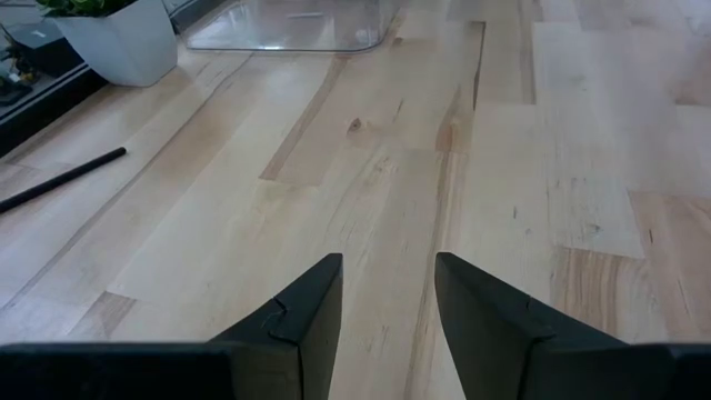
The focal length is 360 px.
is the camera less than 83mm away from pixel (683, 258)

Nope.

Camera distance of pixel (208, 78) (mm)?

Around 343mm.

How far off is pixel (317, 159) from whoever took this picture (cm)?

Around 24.3cm.

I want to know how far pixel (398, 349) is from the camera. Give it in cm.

Around 15.2cm.

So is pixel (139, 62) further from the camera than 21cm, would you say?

Yep.

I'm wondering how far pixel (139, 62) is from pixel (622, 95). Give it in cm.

Around 40.1cm.

